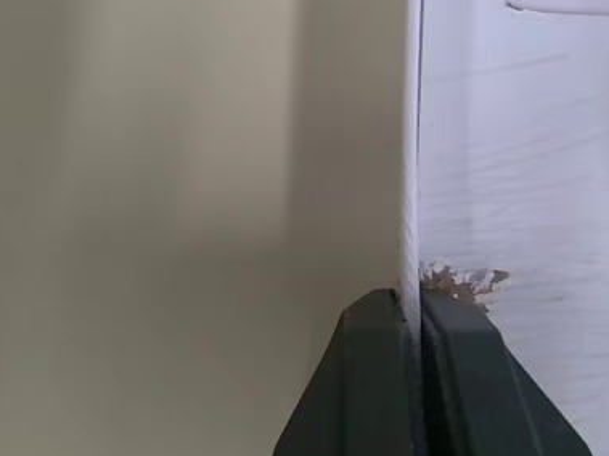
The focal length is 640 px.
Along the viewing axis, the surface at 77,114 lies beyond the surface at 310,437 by 61 millimetres.
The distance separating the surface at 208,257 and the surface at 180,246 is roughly 6 millimetres.
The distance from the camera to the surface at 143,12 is 128 millimetres.
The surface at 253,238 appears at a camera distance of 117 millimetres.
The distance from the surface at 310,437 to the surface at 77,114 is 86 millimetres.
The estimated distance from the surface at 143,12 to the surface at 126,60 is 10 millimetres.
